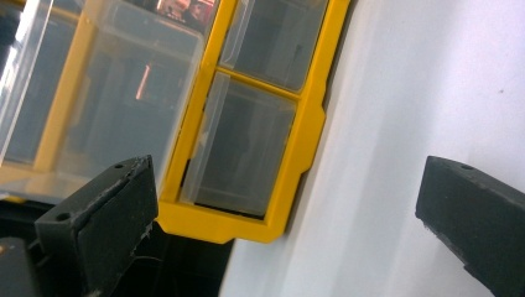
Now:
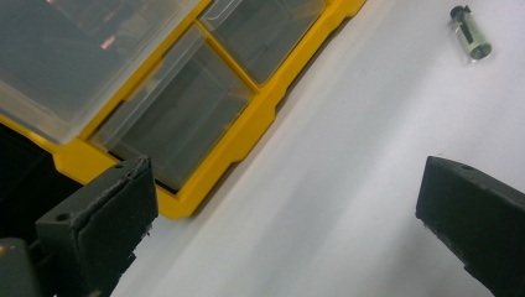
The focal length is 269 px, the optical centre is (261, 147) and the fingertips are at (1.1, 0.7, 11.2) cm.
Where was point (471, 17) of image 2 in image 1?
out of view
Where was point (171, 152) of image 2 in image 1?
[251, 181]
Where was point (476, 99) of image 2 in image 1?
out of view
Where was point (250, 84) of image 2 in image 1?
[290, 96]
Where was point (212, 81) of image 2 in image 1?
[264, 104]
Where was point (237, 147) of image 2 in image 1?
[300, 157]
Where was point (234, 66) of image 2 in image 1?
[269, 88]
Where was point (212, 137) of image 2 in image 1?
[275, 157]
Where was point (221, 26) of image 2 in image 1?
[238, 61]
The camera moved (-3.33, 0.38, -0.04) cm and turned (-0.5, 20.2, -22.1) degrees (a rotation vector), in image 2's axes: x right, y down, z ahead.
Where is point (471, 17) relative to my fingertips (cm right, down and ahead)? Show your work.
In image 1: out of view, so can't triangulate
Estimated depth ≈ 16.7 cm
Right of the camera ≈ 13.2 cm
Down from the camera ≈ -8.2 cm
From the fingertips = (right, down, depth) - fingertips = (13.2, -8.2, 16.7) - (1.1, 0.7, 11.2) = (12.1, -8.9, 5.5) cm
If I closed now, would that point be between the fingertips? no
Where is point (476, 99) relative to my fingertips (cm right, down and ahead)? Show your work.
In image 1: out of view, so can't triangulate
Estimated depth ≈ 13.9 cm
Right of the camera = (x - centre x) * depth / focal length = (476 - 261) * 13.9 / 269 = 11.1 cm
Down from the camera = (y - centre y) * depth / focal length = (99 - 147) * 13.9 / 269 = -2.5 cm
From the fingertips = (right, down, depth) - fingertips = (11.1, -2.5, 13.9) - (1.1, 0.7, 11.2) = (10.0, -3.2, 2.7) cm
If I closed now, would that point be between the fingertips? no
